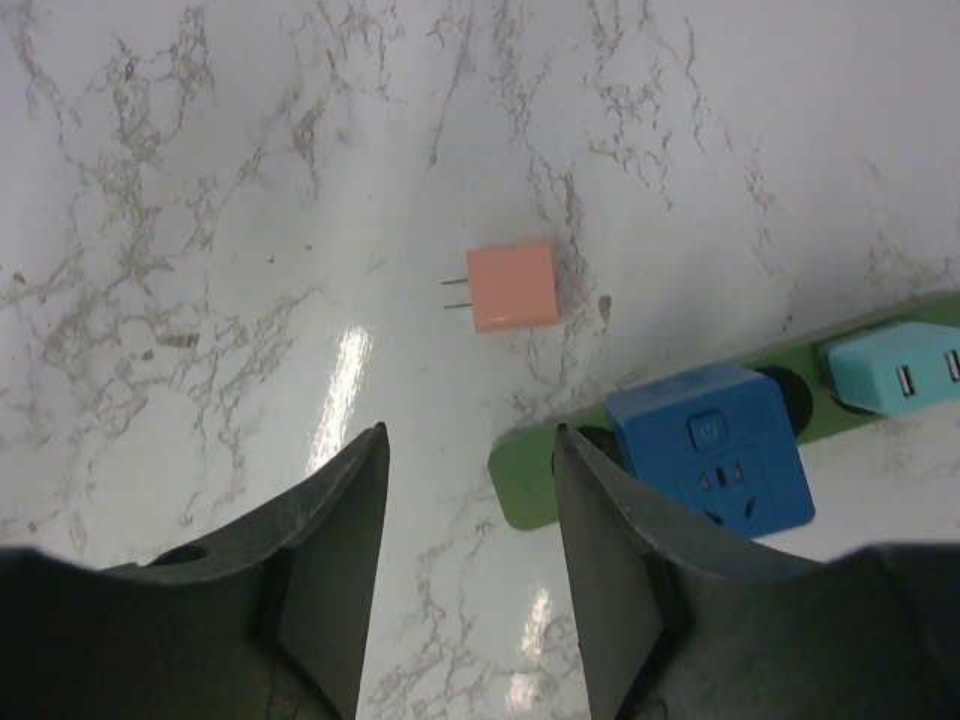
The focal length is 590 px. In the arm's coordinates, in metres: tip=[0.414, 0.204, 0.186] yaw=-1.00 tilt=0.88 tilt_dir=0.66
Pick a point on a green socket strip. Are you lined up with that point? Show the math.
Green socket strip: at (521, 456)
Going straight down, the gripper lands at: (504, 403)
Gap right in the picture ≈ 0.010 m
Gap up in the picture ≈ -0.025 m
Picture right, in the arm's axes = (cos(yaw), sin(yaw)) = (cos(-1.00), sin(-1.00)) = (0.540, -0.841)
Picture up, in the arm's axes = (-sin(yaw), cos(yaw)) = (0.841, 0.540)
Move = gap right · picture right + gap up · picture up = 0.010 · (0.540, -0.841) + (-0.025) · (0.841, 0.540) = (-0.016, -0.022) m
New position = tip + move = (0.414, 0.204) + (-0.016, -0.022) = (0.398, 0.182) m
Length of the move = √((-0.016)² + (-0.022)²) = 0.027 m
Lined up (within 0.02 m)? 0.027 ≥ 0.02, so no
